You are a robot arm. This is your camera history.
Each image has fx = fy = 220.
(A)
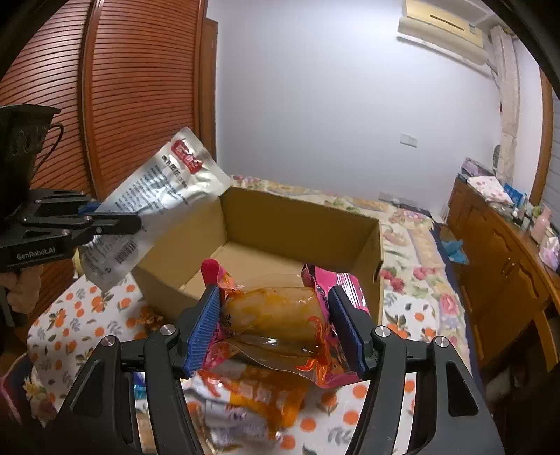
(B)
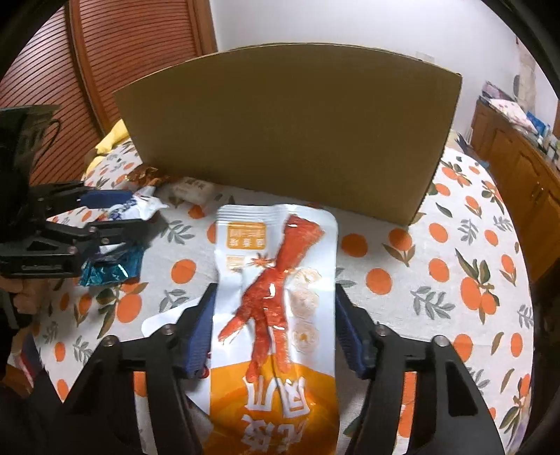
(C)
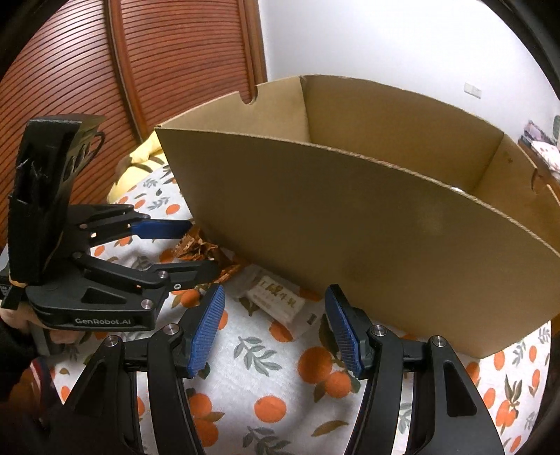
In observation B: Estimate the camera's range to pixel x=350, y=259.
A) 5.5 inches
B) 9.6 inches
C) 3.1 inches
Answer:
A
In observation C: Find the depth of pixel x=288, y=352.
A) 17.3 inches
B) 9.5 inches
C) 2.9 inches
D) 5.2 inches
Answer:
D
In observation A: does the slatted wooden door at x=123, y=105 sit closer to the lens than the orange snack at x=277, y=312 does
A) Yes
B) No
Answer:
B
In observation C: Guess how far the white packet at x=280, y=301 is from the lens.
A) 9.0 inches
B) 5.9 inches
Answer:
B
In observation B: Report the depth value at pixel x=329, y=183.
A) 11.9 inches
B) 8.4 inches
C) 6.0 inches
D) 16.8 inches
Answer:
C
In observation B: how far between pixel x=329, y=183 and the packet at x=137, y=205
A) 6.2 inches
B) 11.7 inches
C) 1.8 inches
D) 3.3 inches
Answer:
A
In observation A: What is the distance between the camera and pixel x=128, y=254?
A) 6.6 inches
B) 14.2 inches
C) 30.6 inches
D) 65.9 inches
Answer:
A
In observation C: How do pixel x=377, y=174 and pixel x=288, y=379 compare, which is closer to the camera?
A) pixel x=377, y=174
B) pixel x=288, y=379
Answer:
A
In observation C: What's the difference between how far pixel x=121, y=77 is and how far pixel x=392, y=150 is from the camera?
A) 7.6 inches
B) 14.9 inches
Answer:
A
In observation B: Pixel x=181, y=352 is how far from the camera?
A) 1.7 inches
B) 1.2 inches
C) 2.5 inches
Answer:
C
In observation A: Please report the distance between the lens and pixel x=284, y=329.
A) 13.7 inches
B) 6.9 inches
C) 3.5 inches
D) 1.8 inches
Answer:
C
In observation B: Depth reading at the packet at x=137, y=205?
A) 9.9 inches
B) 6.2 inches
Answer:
B
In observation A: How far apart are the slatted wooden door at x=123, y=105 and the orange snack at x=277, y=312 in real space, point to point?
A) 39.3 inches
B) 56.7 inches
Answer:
A
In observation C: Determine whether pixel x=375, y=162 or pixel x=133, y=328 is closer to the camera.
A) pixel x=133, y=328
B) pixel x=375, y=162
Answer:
B
